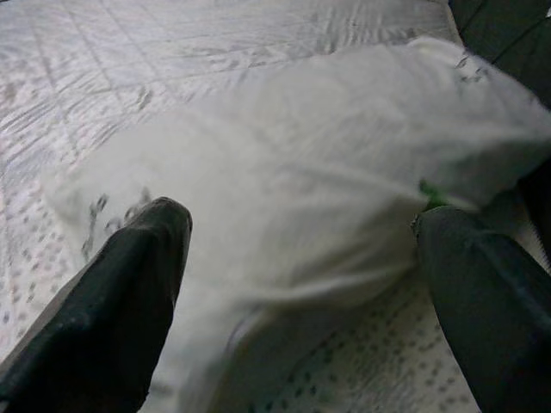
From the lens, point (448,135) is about 374 millimeters away.
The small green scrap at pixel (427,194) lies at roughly 344 millimeters from the camera.
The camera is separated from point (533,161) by 460 millimeters.
